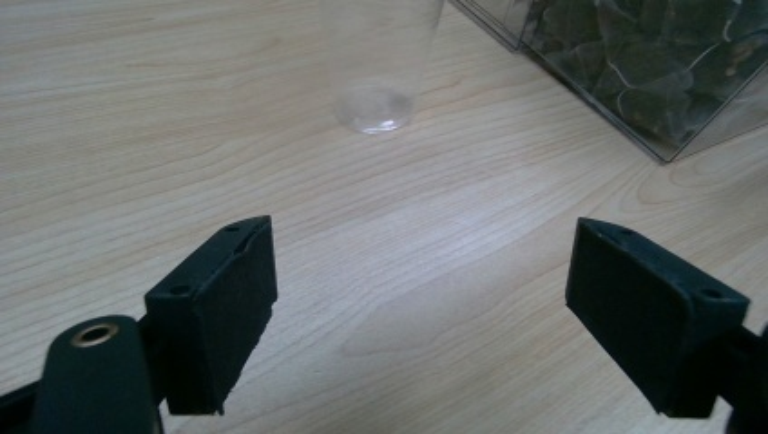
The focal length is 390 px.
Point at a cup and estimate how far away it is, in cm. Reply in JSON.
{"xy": [379, 31], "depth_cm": 17.2}
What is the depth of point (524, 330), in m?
0.159
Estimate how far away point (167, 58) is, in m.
0.253
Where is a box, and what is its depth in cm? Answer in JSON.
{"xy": [660, 58], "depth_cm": 21.2}
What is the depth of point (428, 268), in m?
0.173
